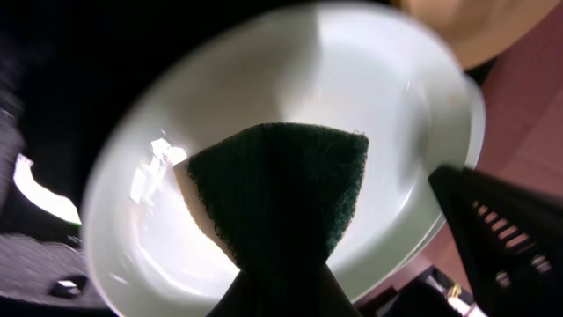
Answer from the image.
From where the camera is, is pixel (x=116, y=164) the more distant one compared to pixel (x=25, y=67)?

yes

Check: the sponge located at (x=281, y=194) nearer than 3 cm to camera?

no

